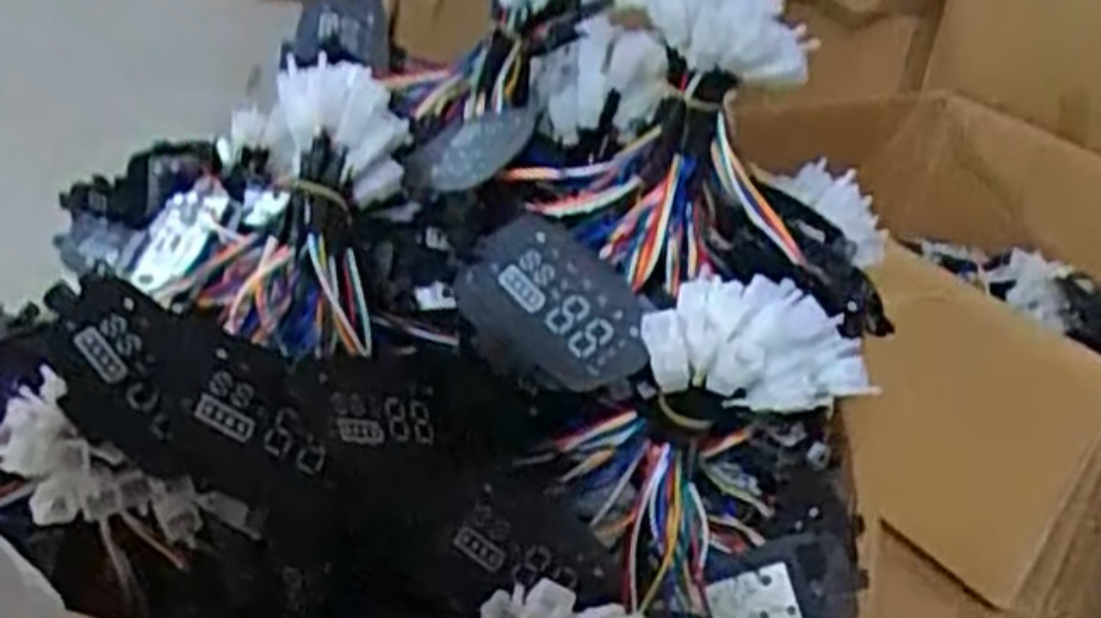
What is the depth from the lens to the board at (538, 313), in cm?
61.8
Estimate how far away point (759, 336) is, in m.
0.57
